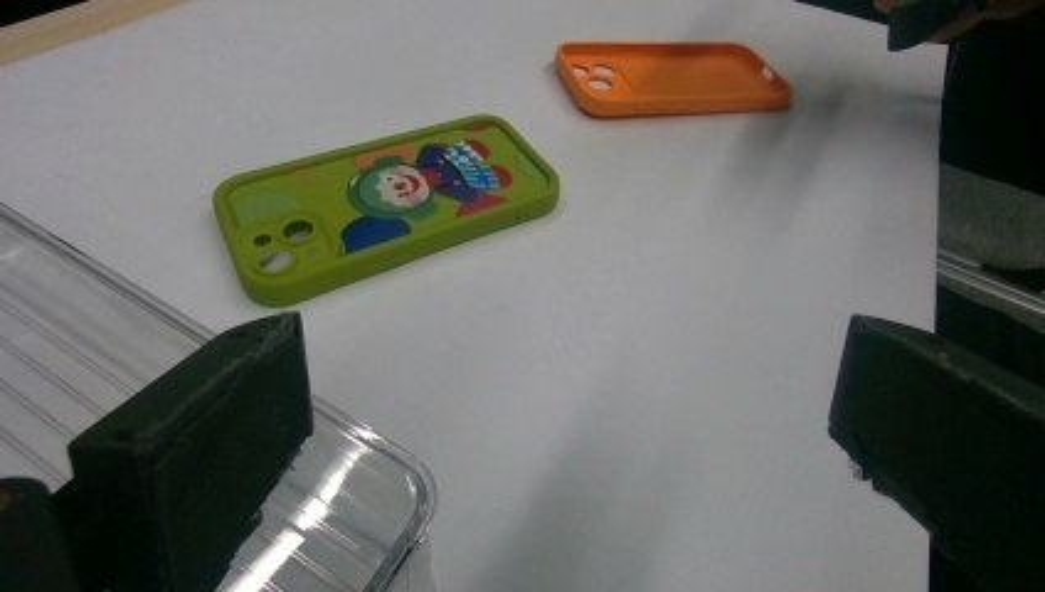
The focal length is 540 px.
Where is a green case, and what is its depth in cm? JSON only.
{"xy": [336, 215], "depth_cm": 23.6}
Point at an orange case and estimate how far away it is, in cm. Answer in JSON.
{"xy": [624, 80], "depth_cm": 36.0}
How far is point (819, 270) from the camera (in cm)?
26.4
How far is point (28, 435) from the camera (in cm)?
17.2
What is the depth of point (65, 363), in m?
0.19
